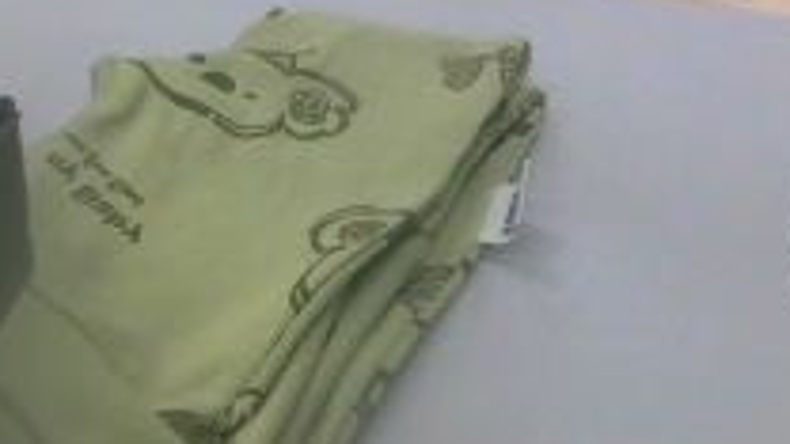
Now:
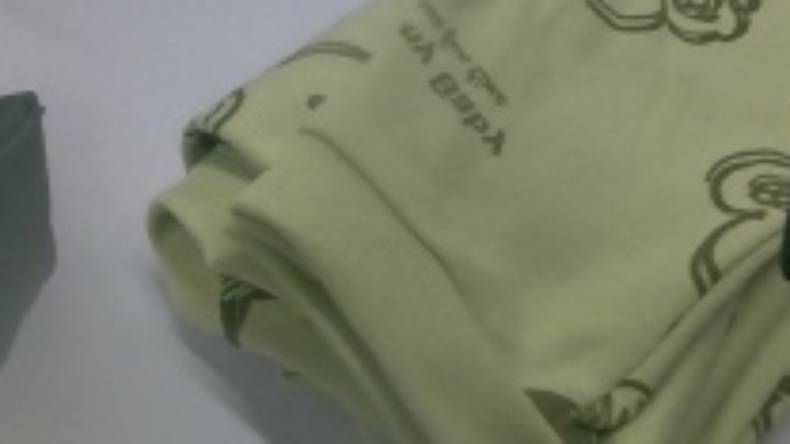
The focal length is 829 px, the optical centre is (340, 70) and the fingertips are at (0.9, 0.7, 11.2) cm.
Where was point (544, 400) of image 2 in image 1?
[172, 416]
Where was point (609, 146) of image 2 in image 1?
[233, 223]
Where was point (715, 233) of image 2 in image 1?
[310, 268]
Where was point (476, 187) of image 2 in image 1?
[115, 269]
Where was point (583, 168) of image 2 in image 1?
[210, 243]
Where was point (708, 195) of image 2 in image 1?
[309, 244]
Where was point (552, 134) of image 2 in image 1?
[184, 221]
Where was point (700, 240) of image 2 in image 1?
[299, 276]
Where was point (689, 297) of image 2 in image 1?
[288, 317]
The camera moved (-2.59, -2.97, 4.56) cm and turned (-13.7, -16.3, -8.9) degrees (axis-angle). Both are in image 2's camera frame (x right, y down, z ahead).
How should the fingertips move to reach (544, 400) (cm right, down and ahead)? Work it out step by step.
Match in image 1: (172, 416)
Lens distortion: small
Without the rotation = (172, 416) rotated by (13.7, 16.3, 8.9) degrees = (381, 186)
Disparity in y = 186 - 400 = -214 px
Pixels from centre = 186 - 70 = 116 px
Depth = (focal length × move down - pixels from centre × move ahead) / disparity = (829 × (-2.97) - 116 × 4.56) / (-214) = (-2462.13 - 528.96) / (-214) = -2991.09 / (-214) = 14.0 cm
Right of the camera = (x - centre x) × depth / focal length = (544 - 340) × 14.0 / 829 = 3.4 cm
Down from the camera = (y - centre y) × depth / focal length = (400 - 70) × 14.0 / 829 = 5.6 cm
Offset = (right, down, depth) - fingertips = (3.4, 5.6, 14.0) - (0.9, 0.7, 11.2) = (2.5, 4.9, 2.8) cm
Would closing now pinch that exact spot? no
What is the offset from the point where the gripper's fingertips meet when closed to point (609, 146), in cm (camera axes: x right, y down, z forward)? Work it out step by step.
Match in image 1: (233, 223)
Lens distortion: small
Without the rotation = (233, 223) rotated by (13.7, 16.3, 8.9) degrees = (464, 23)
Disparity in x = 464 - 609 = -145 px
Pixels from centre = 464 - 340 = 124 px
Depth = (focal length × move right - pixels from centre × move ahead) / disparity = (829 × (-2.59) - 124 × 4.56) / (-145) = (-2147.11 - 565.44) / (-145) = -2712.55 / (-145) = 18.7 cm
Right of the camera = (x - centre x) × depth / focal length = (609 - 340) × 18.7 / 829 = 6.1 cm
Down from the camera = (y - centre y) × depth / focal length = (146 - 70) × 18.7 / 829 = 1.7 cm
Offset = (right, down, depth) - fingertips = (6.1, 1.7, 18.7) - (0.9, 0.7, 11.2) = (5.2, 1.0, 7.5) cm
Would closing now pinch that exact spot? no
